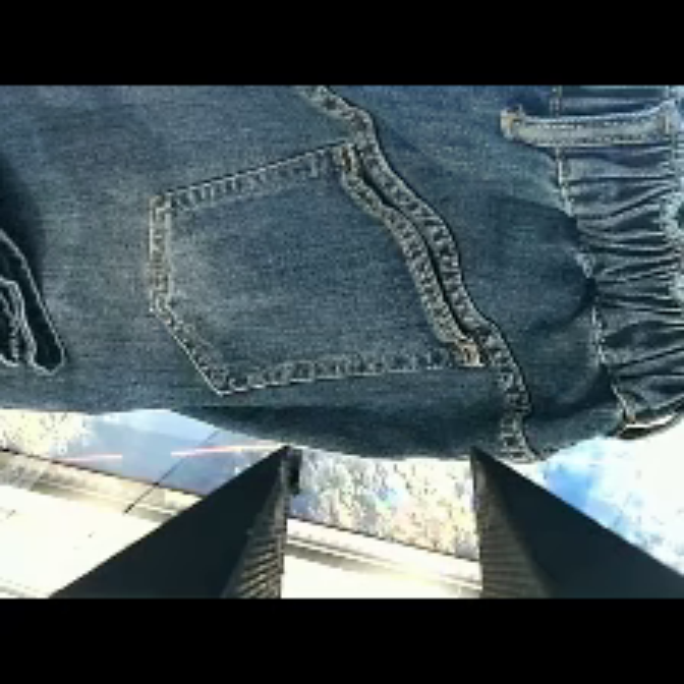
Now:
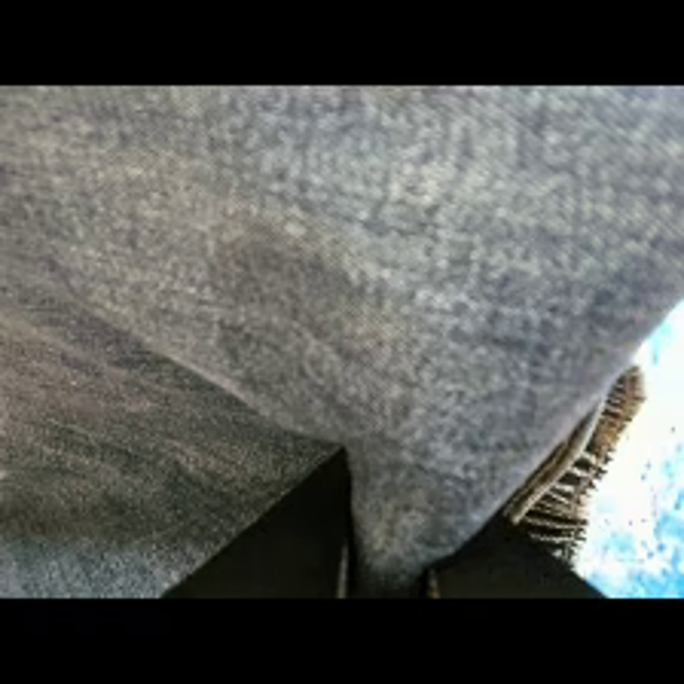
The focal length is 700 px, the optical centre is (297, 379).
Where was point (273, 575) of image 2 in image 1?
on the gripper
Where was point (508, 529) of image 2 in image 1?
on the gripper
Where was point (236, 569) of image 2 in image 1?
on the gripper
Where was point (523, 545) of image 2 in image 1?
on the gripper
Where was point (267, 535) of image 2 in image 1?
on the gripper
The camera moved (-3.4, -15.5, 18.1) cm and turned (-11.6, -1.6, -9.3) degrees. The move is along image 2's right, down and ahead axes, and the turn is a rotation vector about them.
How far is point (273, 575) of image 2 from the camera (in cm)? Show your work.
Match in image 1: it moves with the camera, so can't triangulate
Depth ≈ 10.4 cm
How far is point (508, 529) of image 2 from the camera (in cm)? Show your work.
Match in image 1: it moves with the camera, so can't triangulate
Depth ≈ 11.9 cm
